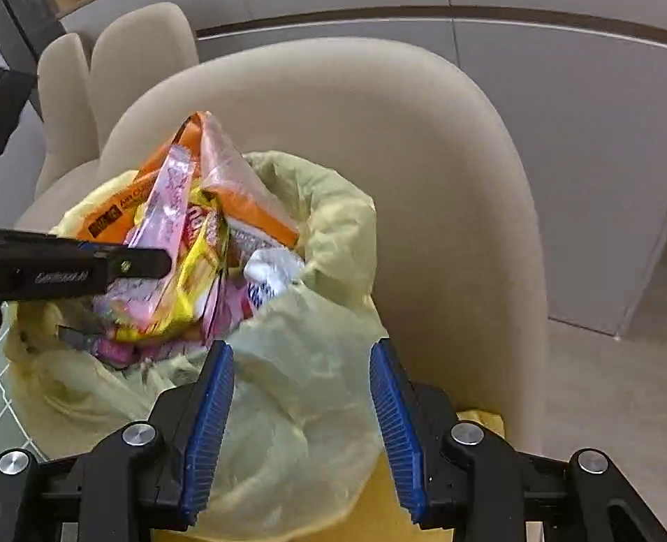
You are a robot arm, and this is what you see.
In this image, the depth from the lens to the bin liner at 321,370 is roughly 18.4 centimetres.
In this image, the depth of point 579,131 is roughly 61.6 centimetres.
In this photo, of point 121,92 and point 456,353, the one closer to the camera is point 456,353.
